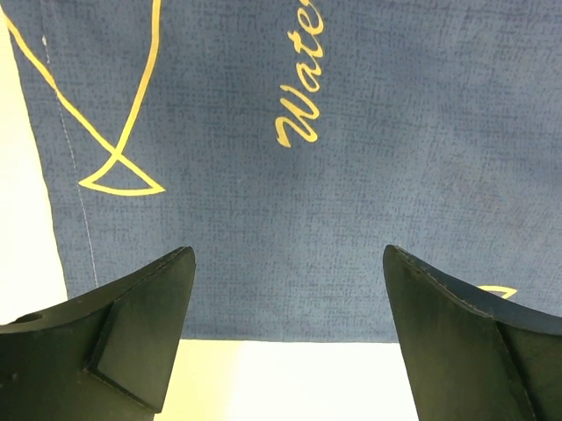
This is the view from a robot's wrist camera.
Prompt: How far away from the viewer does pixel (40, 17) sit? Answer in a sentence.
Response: I'd say 17 centimetres.

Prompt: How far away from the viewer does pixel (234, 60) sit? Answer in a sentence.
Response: I'd say 18 centimetres.

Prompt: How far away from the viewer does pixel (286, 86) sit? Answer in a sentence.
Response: I'd say 19 centimetres.

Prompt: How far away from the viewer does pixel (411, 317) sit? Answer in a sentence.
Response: I'd say 12 centimetres.

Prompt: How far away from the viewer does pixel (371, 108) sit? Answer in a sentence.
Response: I'd say 19 centimetres.

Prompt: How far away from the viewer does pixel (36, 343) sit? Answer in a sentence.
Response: I'd say 6 centimetres.

